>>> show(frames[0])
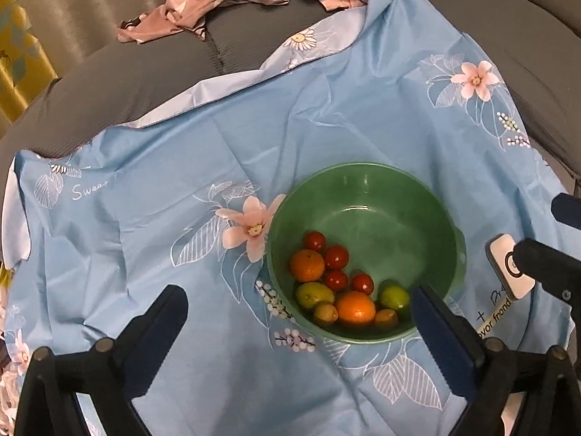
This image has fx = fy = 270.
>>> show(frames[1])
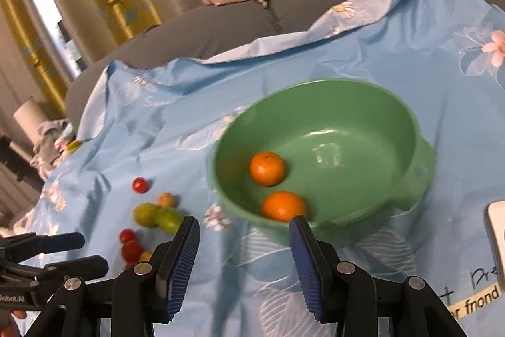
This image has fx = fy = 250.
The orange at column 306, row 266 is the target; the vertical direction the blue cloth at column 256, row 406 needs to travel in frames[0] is up.
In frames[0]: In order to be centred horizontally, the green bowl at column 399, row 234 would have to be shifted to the left.
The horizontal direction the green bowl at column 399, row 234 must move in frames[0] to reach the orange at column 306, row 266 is left.
